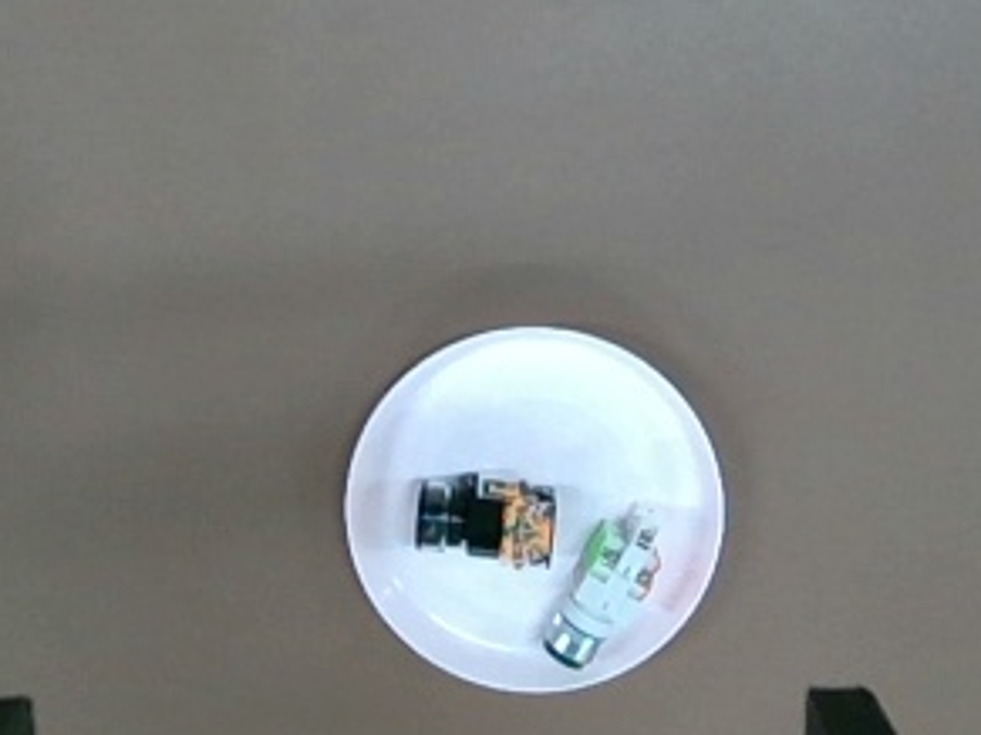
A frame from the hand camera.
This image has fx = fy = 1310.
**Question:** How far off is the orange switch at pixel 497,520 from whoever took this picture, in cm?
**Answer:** 63.1 centimetres

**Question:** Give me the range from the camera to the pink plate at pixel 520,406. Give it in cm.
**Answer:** 64.6 centimetres

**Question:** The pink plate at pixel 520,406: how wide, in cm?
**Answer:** 18.7 centimetres

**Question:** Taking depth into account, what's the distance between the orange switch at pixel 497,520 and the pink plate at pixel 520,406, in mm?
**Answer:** 57 millimetres

